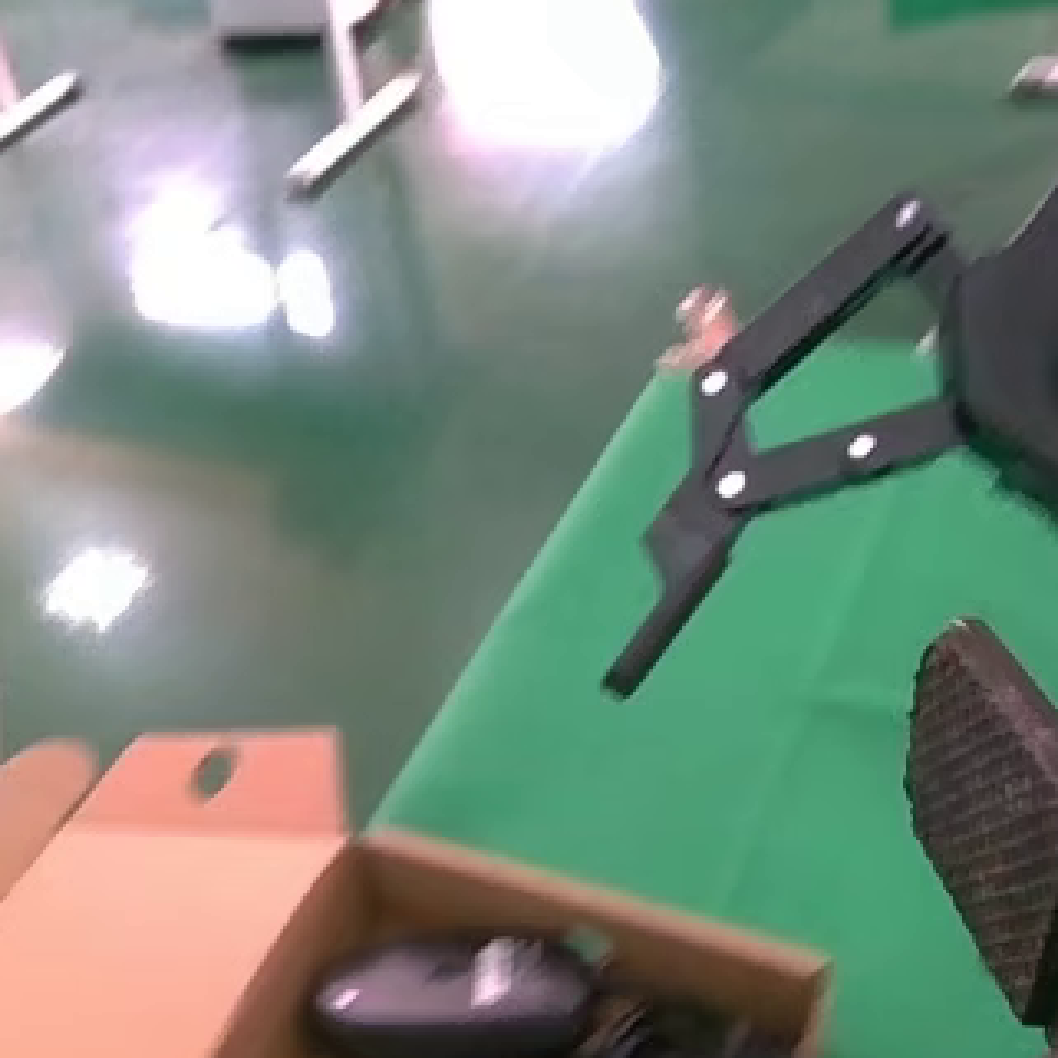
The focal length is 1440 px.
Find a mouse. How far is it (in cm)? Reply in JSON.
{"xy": [446, 993], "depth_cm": 51.8}
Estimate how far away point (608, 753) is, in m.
0.620
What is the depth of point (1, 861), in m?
0.644
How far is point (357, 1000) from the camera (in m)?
0.526
